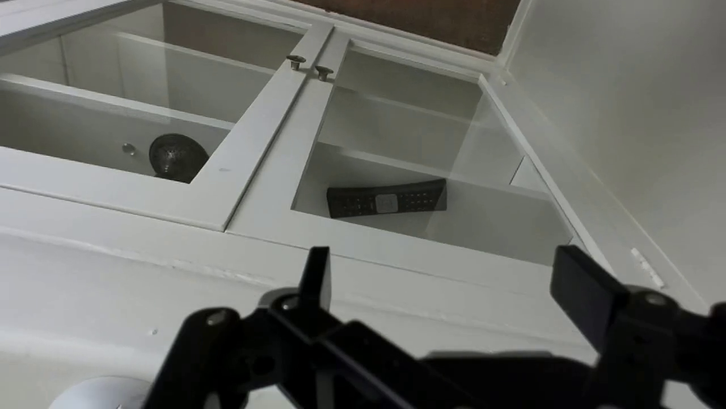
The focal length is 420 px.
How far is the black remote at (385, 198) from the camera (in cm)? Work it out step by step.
Actual size ~ 16.2 cm
Edge pixels: (327, 203), (446, 194)
Apparent size = sqrt((446 - 327)**2 + (203 - 194)**2) = 119 px
Distance = focal length * actual size / apparent size = 420 * 16.2 / 119 = 57.2 cm
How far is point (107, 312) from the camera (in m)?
0.27
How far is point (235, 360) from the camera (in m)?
0.11
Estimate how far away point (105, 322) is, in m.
0.26
